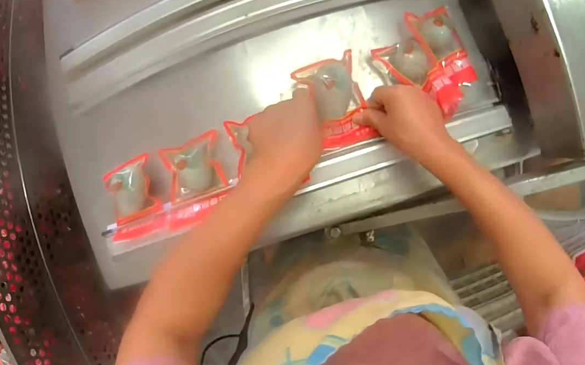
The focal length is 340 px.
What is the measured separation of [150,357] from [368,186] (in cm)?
33.3

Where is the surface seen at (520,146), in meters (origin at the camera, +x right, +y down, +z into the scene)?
(0.340, -0.058, 0.415)

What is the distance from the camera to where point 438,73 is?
351mm

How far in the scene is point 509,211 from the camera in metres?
0.28

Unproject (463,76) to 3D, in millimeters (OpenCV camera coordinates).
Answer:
(210, -135, 364)

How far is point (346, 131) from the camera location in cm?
41.7

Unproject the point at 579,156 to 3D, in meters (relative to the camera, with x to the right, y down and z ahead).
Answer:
(0.334, -0.037, 0.285)

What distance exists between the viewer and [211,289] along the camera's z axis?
0.27m

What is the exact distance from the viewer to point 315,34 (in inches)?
16.70

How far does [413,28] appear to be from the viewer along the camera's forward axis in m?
0.40

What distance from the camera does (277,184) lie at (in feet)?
1.02

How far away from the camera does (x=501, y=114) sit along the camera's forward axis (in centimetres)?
39.0

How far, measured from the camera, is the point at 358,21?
417 millimetres
